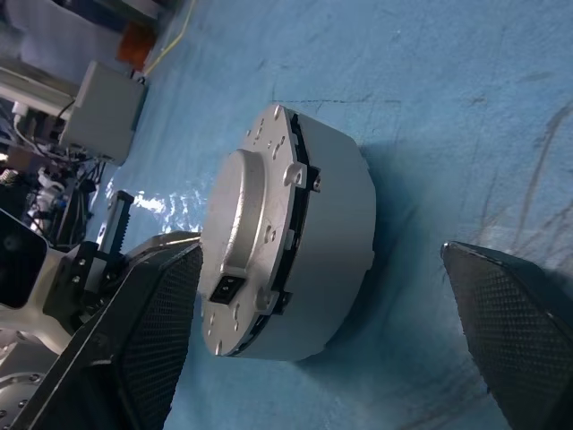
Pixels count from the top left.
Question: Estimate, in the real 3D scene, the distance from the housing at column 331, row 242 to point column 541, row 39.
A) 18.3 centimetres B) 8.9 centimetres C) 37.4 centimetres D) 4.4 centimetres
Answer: B) 8.9 centimetres

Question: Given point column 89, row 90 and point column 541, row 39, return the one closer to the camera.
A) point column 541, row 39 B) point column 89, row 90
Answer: A) point column 541, row 39

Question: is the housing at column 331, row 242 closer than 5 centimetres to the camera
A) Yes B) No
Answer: B) No

